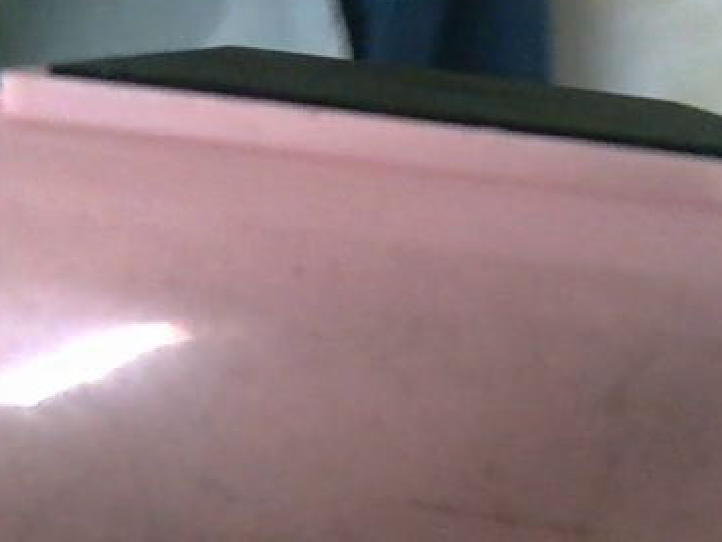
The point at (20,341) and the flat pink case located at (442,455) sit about 3.0 centimeters from each other.
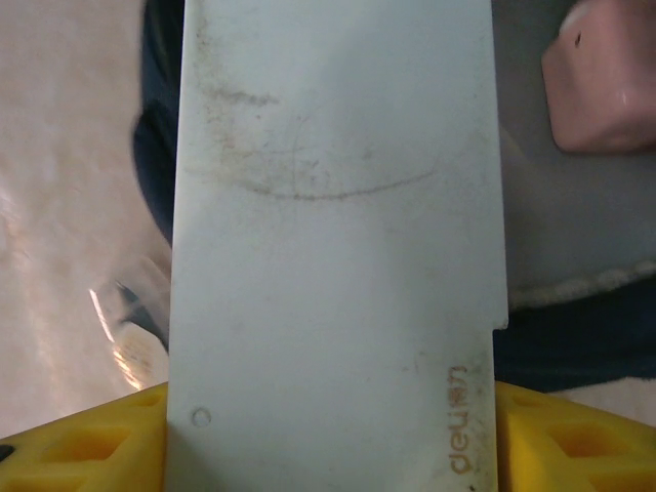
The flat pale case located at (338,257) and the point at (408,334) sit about 1.8 centimeters from each other.
